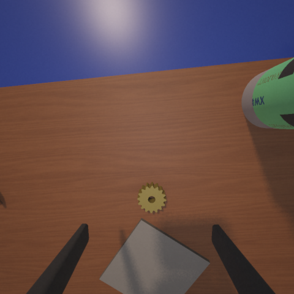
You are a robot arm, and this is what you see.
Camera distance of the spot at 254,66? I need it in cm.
13.4 cm
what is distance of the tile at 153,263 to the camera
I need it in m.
0.160 m
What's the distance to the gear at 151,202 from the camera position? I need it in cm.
14.6 cm
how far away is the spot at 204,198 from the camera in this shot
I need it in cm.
15.2 cm
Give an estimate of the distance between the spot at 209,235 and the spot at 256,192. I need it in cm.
6.3 cm
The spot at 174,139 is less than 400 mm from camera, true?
Yes
